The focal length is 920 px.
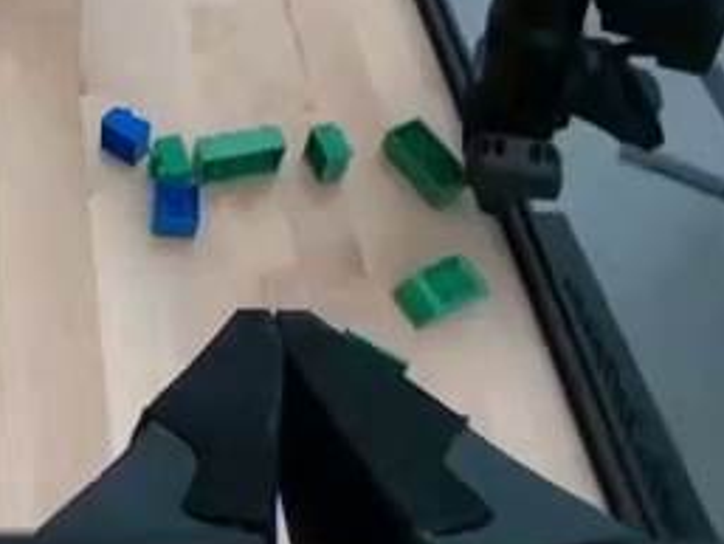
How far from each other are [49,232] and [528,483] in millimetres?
580

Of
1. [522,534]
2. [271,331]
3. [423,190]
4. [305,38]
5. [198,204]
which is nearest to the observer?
[522,534]

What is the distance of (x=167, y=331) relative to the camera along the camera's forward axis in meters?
0.59

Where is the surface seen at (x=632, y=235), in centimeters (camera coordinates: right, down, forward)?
(51.3, -7.7, 190.3)

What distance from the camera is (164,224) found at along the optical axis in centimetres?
61.6

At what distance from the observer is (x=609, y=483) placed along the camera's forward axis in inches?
24.13

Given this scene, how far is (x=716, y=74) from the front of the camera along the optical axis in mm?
2233

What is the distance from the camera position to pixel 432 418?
0.08 metres

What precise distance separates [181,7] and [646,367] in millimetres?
1254

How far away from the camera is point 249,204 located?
2.162 feet

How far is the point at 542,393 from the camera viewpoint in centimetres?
64.3

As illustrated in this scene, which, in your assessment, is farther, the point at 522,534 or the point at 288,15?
the point at 288,15

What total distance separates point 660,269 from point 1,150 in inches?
58.87

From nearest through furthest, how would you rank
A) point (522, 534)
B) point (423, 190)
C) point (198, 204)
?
point (522, 534)
point (198, 204)
point (423, 190)

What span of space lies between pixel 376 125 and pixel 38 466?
14.38 inches

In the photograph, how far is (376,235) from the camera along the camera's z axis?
67.5 cm

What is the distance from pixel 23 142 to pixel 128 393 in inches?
8.23

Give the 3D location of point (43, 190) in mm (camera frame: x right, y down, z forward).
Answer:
(-224, -57, 619)

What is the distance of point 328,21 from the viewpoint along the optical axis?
0.78 metres

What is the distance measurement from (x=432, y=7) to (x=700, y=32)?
32.2 cm

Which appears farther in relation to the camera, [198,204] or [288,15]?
[288,15]

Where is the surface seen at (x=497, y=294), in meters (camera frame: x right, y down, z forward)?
(0.091, 0.014, 0.673)

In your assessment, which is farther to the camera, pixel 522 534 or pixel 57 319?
pixel 57 319
